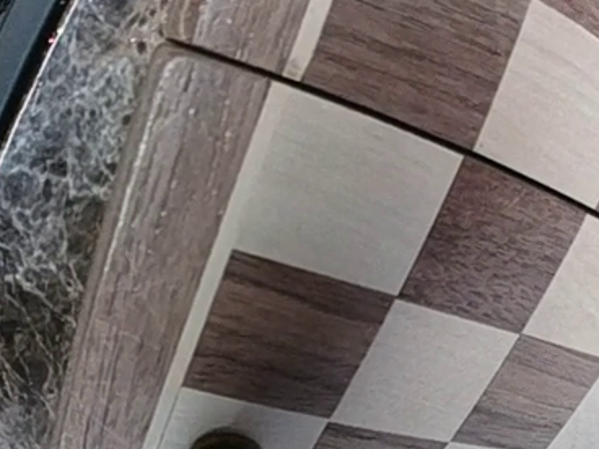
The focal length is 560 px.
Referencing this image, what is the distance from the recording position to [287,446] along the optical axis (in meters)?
0.108

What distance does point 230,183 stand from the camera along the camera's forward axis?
0.278 feet

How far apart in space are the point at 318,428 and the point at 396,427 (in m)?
0.017

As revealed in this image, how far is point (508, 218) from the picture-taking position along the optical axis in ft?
0.313

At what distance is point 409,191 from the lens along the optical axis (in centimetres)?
9.0

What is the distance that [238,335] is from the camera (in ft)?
0.313

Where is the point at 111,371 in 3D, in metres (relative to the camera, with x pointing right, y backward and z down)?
(-0.034, -0.094, 0.027)

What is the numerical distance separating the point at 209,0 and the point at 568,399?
113 millimetres

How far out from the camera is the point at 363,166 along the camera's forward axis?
0.087 meters

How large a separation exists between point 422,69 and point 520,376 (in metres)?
0.068

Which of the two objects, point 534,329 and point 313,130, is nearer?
point 313,130

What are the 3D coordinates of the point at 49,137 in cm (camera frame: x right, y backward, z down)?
(-4.9, -10.1, -1.8)

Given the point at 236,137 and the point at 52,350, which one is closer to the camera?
the point at 236,137

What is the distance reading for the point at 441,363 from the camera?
0.346ft

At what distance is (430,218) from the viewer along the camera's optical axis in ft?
0.304

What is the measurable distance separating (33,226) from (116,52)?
0.040 m

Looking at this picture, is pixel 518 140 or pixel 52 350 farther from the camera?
pixel 52 350

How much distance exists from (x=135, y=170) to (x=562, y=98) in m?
0.072

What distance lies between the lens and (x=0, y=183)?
0.103 m

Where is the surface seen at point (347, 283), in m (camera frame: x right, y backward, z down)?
(0.008, -0.095, 0.010)

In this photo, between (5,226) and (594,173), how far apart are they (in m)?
0.118
